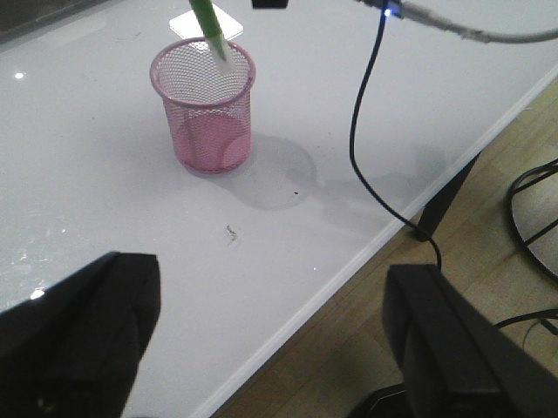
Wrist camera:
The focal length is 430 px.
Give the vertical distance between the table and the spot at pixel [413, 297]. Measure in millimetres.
263 millimetres
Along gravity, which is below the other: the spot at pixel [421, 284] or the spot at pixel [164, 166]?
The spot at pixel [164, 166]
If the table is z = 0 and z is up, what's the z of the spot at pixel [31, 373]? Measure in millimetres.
275 millimetres
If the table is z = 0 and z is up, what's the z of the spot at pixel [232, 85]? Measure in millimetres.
64 millimetres
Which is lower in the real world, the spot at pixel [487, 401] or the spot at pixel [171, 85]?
The spot at pixel [171, 85]
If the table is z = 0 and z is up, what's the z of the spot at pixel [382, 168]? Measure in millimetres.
0 millimetres
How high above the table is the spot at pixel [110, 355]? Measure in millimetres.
271 millimetres
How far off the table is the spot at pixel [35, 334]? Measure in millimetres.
276 millimetres
